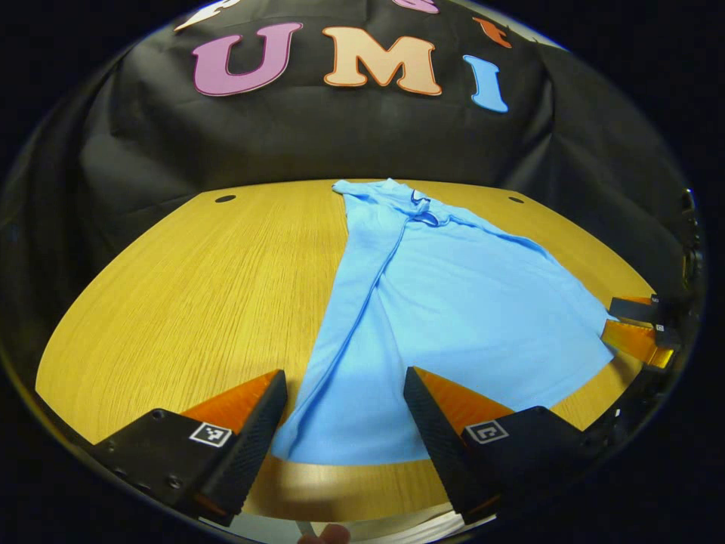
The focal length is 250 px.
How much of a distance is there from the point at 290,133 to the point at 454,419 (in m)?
0.707

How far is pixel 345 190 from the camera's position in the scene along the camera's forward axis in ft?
1.714

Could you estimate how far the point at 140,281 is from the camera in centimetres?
22.5

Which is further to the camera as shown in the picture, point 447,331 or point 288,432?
point 447,331

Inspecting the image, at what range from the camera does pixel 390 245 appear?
311 millimetres

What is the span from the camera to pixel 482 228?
376mm

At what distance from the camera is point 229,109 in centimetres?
43.1

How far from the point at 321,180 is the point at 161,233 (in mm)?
453

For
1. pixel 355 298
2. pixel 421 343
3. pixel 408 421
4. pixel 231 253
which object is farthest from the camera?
pixel 231 253

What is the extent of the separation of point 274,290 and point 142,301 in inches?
6.91

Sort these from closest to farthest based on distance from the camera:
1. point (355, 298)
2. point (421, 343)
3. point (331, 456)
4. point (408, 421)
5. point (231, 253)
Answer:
point (331, 456)
point (408, 421)
point (421, 343)
point (355, 298)
point (231, 253)

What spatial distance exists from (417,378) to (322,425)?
69mm

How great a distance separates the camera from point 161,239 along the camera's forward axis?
0.326 m

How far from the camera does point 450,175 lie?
67.9cm

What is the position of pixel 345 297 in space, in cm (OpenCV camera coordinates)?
(-1.6, 2.7, 22.6)

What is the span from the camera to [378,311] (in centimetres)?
21.1

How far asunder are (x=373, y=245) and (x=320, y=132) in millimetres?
468

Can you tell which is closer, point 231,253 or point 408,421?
point 408,421

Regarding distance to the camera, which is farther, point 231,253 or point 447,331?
point 231,253

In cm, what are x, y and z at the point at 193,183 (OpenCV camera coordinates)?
(-50.1, -30.8, 55.2)

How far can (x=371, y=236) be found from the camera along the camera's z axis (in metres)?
0.333

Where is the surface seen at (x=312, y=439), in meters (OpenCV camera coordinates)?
(-0.028, 0.117, 0.112)

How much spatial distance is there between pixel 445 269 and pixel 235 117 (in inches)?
26.11
